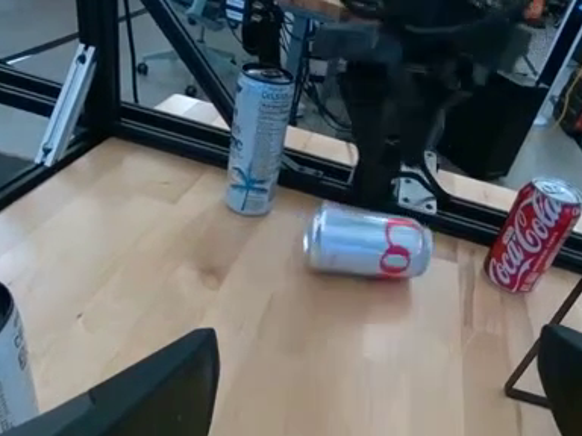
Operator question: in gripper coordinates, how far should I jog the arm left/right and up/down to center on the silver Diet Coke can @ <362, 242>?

right 25 mm, down 87 mm

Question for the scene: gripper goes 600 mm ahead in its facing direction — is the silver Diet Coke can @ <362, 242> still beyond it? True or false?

false

